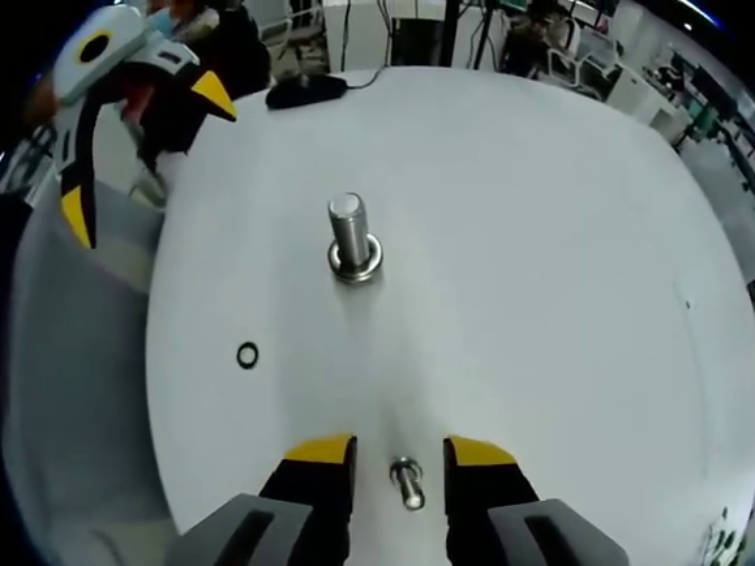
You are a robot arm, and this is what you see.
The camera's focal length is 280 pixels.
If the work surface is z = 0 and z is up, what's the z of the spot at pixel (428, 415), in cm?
0.0 centimeters
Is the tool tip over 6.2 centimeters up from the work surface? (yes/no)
No
